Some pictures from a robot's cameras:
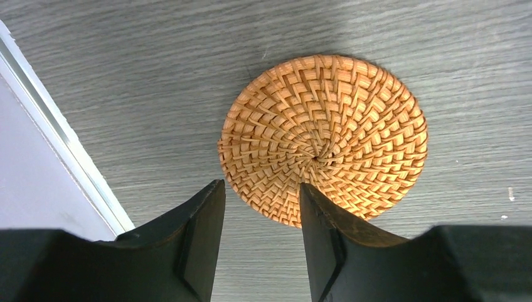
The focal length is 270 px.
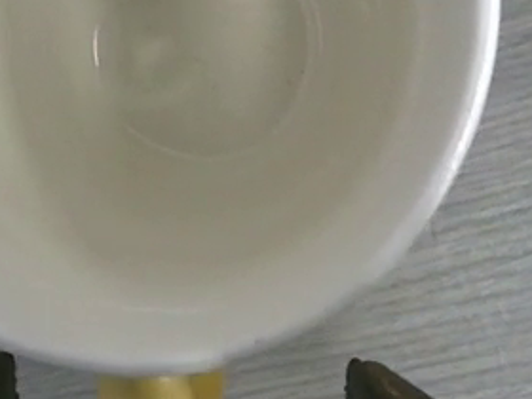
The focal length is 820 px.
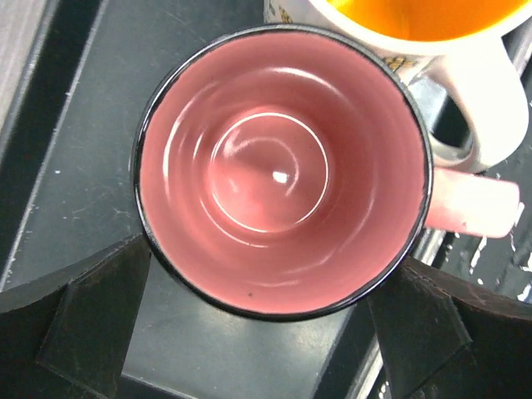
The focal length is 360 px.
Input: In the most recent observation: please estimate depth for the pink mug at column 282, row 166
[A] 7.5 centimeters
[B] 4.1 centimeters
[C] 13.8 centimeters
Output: [C]
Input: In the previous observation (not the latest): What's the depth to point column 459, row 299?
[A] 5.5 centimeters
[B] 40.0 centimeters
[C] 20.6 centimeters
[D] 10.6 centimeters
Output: [C]
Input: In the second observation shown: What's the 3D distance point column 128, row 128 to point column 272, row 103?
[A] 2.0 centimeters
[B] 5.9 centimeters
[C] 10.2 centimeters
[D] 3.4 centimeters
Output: [D]
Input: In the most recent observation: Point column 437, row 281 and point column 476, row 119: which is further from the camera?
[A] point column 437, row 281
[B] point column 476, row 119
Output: [B]
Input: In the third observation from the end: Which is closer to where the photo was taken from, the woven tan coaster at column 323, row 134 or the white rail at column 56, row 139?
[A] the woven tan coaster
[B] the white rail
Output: [A]
